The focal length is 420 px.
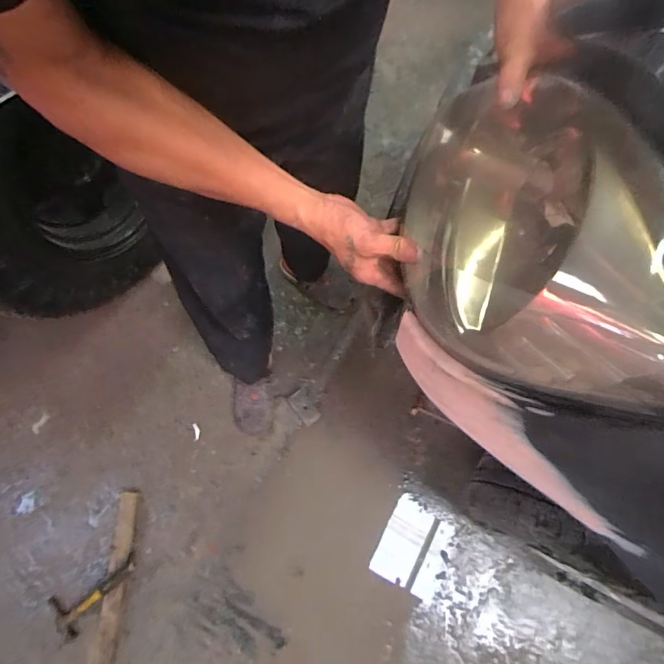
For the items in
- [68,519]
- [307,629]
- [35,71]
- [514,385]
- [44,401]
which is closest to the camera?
[35,71]

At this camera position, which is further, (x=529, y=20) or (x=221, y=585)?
(x=221, y=585)

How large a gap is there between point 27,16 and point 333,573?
3.577 ft

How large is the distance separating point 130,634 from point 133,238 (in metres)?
0.971

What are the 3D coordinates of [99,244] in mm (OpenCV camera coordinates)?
(-568, -213, 1022)

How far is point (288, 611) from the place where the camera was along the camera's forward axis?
96.6 centimetres

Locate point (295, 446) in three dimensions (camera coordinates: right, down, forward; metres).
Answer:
(-0.098, 0.303, 1.112)

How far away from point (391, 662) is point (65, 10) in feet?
3.984

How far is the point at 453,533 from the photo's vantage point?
104.0 centimetres

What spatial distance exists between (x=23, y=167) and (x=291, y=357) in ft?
2.372

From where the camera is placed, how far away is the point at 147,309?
122.2 cm

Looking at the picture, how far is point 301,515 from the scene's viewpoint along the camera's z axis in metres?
1.053

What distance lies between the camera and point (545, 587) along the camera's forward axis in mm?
1011

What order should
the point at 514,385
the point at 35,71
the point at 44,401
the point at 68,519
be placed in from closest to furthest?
1. the point at 35,71
2. the point at 514,385
3. the point at 68,519
4. the point at 44,401

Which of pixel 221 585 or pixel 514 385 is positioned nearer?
pixel 514 385

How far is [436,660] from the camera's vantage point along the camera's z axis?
3.207 ft

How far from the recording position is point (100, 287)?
1040 millimetres

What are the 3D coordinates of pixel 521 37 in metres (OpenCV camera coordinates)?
(0.168, -0.260, 0.370)

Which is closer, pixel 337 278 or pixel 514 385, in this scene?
pixel 514 385

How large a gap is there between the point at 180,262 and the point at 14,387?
0.889m

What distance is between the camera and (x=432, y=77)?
4.675 feet

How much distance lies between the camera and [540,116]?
419 millimetres

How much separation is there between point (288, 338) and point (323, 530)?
0.511m
